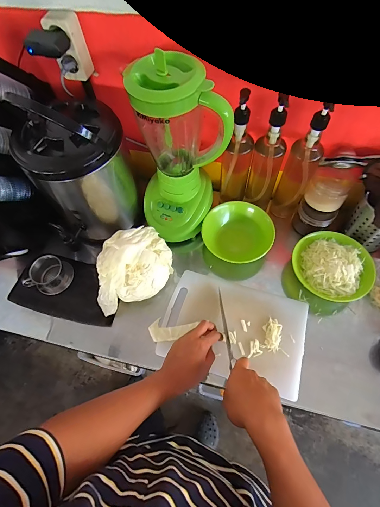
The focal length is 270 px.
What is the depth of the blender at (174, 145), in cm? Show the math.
Edges: (156, 48), (186, 240)
True size ≈ 41.3 cm
Size in pixels = sqrt((186 - 156)^2 + (240 - 48)^2) = 194 px
Depth = focal length * true size / size in pixels = 270 * 41.3 / 194 = 57.5 cm
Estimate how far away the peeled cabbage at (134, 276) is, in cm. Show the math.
Edges: (116, 232), (115, 312)
True size ≈ 18.6 cm
Size in pixels = sqrt((116 - 115)^2 + (312 - 232)^2) = 80 px
Depth = focal length * true size / size in pixels = 270 * 18.6 / 80 = 62.8 cm
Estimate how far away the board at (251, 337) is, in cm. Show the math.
Edges: (160, 320), (303, 359)
True size ≈ 33.2 cm
Size in pixels = sqrt((303 - 160)^2 + (359 - 320)^2) = 148 px
Depth = focal length * true size / size in pixels = 270 * 33.2 / 148 = 60.6 cm
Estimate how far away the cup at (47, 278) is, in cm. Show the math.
Edges: (29, 266), (69, 286)
True size ≈ 10.7 cm
Size in pixels = sqrt((69 - 29)^2 + (286 - 266)^2) = 45 px
Depth = focal length * true size / size in pixels = 270 * 10.7 / 45 = 64.2 cm
